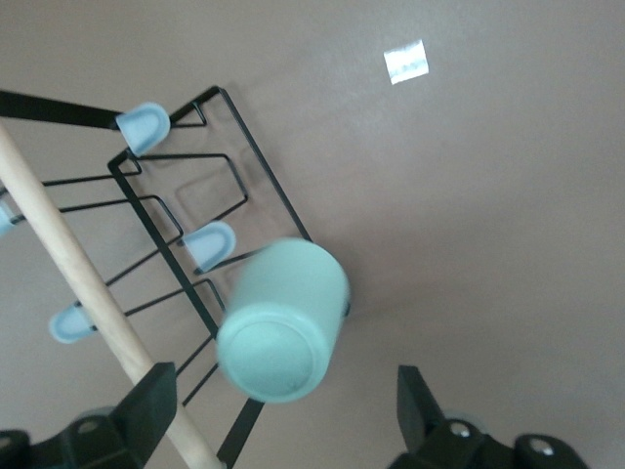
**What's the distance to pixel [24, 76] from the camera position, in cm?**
The camera is 35.4 centimetres from pixel [24, 76].

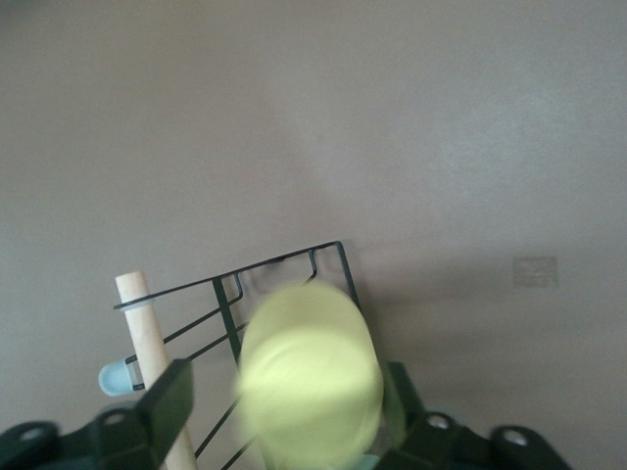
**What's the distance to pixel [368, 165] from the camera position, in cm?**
The camera is 31.8 centimetres from pixel [368, 165].

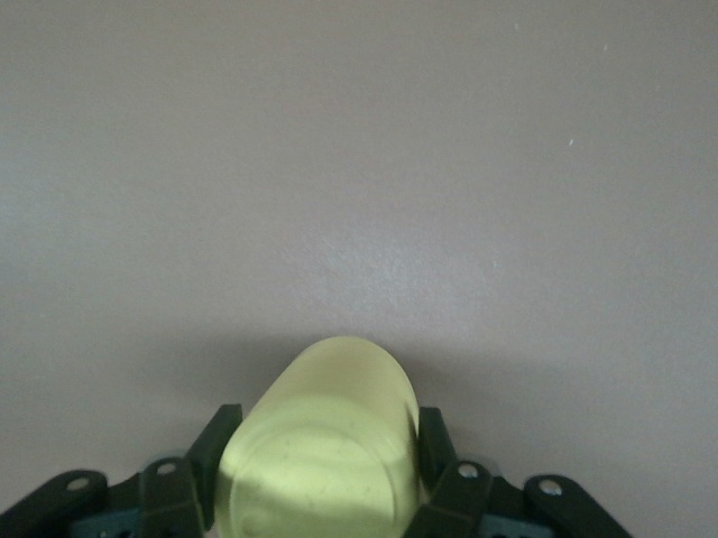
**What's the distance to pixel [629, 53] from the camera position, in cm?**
The camera is 21.4 centimetres from pixel [629, 53].

